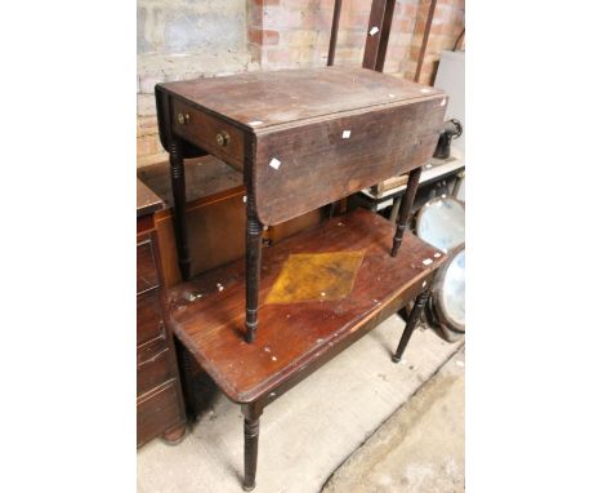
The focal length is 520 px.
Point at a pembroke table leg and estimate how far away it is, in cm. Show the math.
Location: (179, 207)
Edges: (174, 137), (184, 279)
Size in pixels = √((184 - 174)² + (279 - 137)²) = 142 px
Real size ≈ 53.2 cm
Depth = focal length · real size / size in pixels = 520 · 53.2 / 142 = 194.8 cm
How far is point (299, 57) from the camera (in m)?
2.798
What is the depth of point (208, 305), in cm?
209.8
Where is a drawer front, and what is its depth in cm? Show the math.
Location: (209, 133)
Edges: (174, 110), (244, 155)
Size in pixels = √((244 - 174)² + (155 - 110)²) = 83 px
Real size ≈ 26.3 cm
Depth = focal length · real size / size in pixels = 520 · 26.3 / 83 = 164.8 cm
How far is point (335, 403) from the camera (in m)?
2.682
